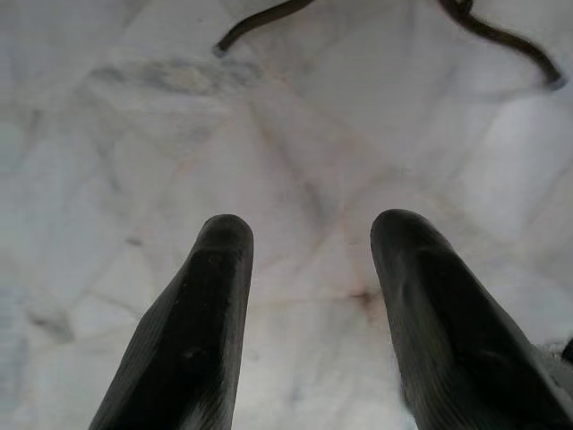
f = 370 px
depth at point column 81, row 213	776 mm
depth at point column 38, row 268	776 mm
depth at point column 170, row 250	731 mm
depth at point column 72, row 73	812 mm
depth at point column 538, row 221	616 mm
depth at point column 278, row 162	705 mm
